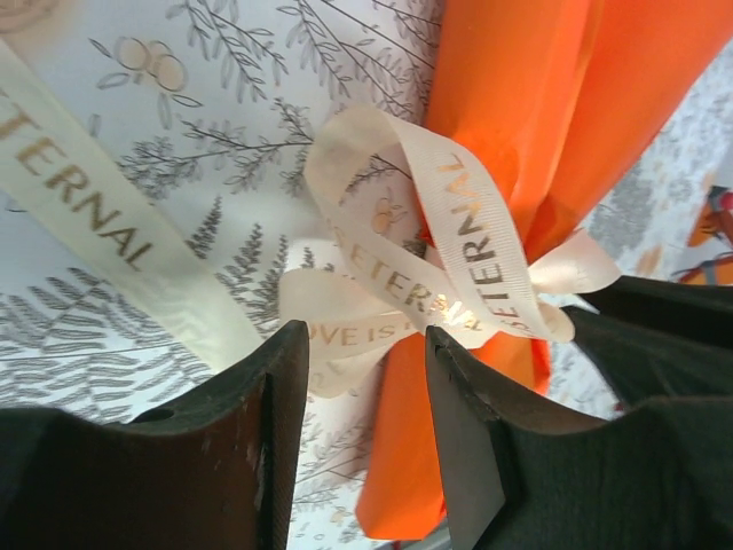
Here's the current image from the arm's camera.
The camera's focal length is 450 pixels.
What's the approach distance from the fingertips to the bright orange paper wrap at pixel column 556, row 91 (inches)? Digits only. 3
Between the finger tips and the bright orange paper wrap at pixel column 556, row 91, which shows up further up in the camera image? the bright orange paper wrap at pixel column 556, row 91
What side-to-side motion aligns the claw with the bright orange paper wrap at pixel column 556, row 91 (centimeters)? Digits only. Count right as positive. 7
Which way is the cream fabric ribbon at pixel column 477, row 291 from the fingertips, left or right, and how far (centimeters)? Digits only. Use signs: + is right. 4
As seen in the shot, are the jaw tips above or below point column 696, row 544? above
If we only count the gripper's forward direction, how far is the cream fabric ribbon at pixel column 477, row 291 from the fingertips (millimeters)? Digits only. 10
